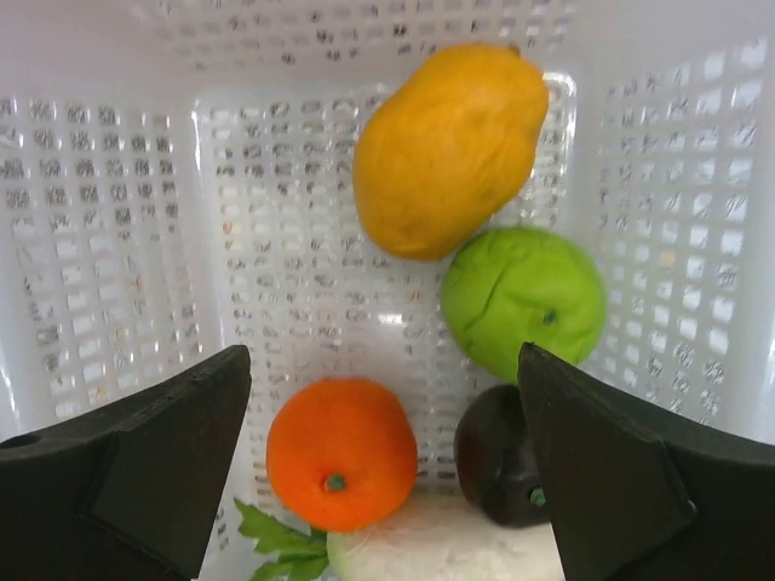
Prompt: If this photo were flipped upside down, would the green apple appear above the yellow mango?
Response: Yes.

Prompt: Taking the top-left corner as the origin, which would have the minimum y pixel coordinate, the green apple or the yellow mango?
Response: The yellow mango.

Prompt: After mirroring the image left-to-right, is the green apple on the right or left side?
Response: Left.

